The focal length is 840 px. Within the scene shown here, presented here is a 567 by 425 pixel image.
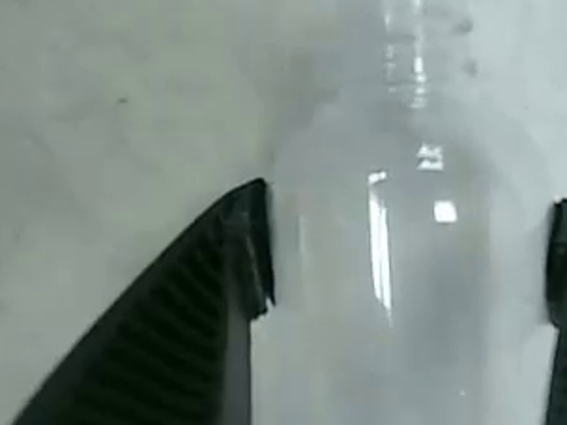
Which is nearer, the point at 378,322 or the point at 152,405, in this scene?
the point at 152,405

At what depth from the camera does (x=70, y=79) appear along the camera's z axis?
0.516ft

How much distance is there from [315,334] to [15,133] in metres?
0.065

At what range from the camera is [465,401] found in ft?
0.521

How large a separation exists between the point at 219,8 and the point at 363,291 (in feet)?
0.186

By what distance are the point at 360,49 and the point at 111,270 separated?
0.062 m

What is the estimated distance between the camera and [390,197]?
0.148m

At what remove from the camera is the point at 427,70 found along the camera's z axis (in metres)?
0.148

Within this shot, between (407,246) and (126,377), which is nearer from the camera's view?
(126,377)

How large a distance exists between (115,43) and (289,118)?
0.109 feet

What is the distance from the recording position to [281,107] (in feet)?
0.503

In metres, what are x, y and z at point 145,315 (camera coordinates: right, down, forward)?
(-0.016, 0.012, 0.109)

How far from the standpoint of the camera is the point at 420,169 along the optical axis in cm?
14.7

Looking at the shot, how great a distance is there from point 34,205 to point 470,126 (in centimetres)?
8.1

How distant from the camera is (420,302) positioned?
0.153m

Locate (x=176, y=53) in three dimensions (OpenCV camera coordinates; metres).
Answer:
(-0.019, -0.028, 0.153)

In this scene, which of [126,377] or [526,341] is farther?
[526,341]

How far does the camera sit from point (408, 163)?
0.481ft

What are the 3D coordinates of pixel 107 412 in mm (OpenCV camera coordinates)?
(-18, 21, 95)

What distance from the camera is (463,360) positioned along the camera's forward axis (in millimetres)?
156

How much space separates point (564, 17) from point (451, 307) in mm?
56
